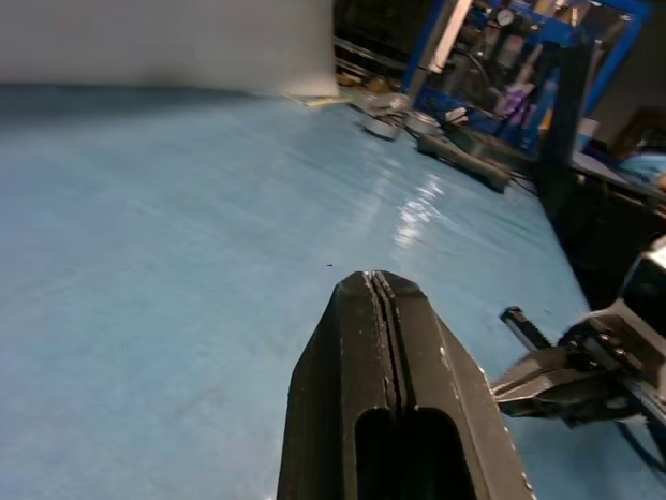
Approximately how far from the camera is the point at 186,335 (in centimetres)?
24.3

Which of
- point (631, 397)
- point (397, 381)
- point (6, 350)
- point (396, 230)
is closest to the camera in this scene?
point (397, 381)

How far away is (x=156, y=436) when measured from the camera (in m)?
0.186

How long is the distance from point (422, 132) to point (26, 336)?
0.880m

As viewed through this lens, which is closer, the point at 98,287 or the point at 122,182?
the point at 98,287

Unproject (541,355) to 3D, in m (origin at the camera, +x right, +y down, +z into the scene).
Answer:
(0.115, 0.059, 0.232)

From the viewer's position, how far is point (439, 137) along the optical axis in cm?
93.9

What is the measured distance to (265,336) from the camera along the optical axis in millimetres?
265

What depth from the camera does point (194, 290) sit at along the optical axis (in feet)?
0.911

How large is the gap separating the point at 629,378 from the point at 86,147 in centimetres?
45.2

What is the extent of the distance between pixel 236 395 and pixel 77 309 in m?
0.101

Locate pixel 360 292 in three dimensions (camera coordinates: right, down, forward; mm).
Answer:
(6, 9, 85)

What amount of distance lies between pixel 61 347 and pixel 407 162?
683 mm

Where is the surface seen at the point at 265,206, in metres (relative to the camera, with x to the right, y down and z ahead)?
(-0.067, -0.043, 0.418)

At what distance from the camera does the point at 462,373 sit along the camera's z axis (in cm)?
6.8

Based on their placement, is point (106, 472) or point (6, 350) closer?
point (106, 472)

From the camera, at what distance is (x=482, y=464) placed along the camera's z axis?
56mm

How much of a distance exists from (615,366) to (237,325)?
21.6 cm

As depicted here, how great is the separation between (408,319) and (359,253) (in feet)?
1.082

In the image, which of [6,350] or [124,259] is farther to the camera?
[124,259]

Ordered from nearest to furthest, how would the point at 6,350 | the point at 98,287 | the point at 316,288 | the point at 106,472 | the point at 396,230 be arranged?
the point at 106,472, the point at 6,350, the point at 98,287, the point at 316,288, the point at 396,230

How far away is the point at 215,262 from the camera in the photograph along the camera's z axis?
31.2 centimetres

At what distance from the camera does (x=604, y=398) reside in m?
0.224
